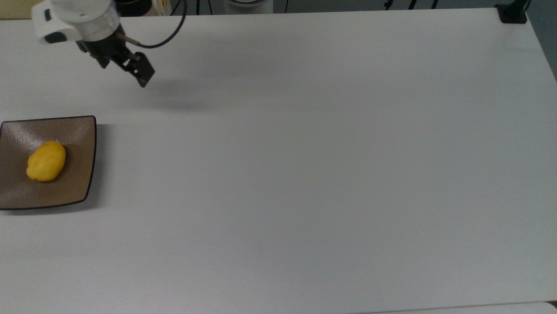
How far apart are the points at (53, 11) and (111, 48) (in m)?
0.098
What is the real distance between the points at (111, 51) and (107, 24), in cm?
6.9
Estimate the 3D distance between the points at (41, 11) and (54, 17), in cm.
3.0
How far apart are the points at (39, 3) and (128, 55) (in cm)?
14.9
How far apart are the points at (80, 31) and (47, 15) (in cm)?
5.7
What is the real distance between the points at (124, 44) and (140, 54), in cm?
3.0
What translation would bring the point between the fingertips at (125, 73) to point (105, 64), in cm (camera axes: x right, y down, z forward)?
-4.0, -1.9, -0.2
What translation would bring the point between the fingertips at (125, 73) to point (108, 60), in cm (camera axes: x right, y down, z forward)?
-3.6, -2.8, 0.0
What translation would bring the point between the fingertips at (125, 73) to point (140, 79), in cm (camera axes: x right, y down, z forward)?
4.3, 1.7, -3.3
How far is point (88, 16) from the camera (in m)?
0.575
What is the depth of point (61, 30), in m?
0.593
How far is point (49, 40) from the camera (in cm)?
60.7
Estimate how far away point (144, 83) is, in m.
0.775
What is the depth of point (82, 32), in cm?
60.2
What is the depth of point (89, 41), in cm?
63.7
